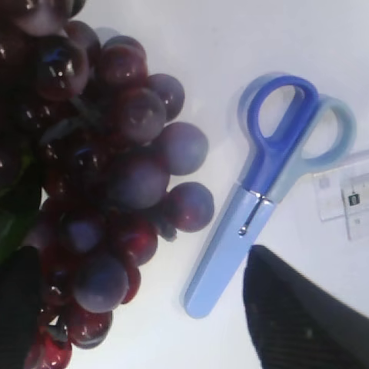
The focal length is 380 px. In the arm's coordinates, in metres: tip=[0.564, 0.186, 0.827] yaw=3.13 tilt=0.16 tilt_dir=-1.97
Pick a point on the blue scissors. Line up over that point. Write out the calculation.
Blue scissors: pixel (266, 185)
Where the gripper would land: (140, 254)
Gap right in the picture: about 0.062 m
Gap up in the picture: about 0.015 m
Picture right, in the arm's axes = (cos(yaw), sin(yaw)) = (cos(3.13), sin(3.13)) = (-1.000, 0.012)
Picture up, in the arm's axes = (-sin(yaw), cos(yaw)) = (-0.012, -1.000)
Move = gap right * picture right + gap up * picture up = 0.062 * (-1.000, 0.012) + 0.015 * (-0.012, -1.000) = (-0.062, -0.014) m
Goal = tip + move = (0.564, 0.186) + (-0.062, -0.014) = (0.502, 0.172) m
Distance to move = sqrt((-0.062)^2 + (-0.014)^2) = 0.064 m
Lined up already (within 0.02 m)? 0.064 >= 0.02, so no
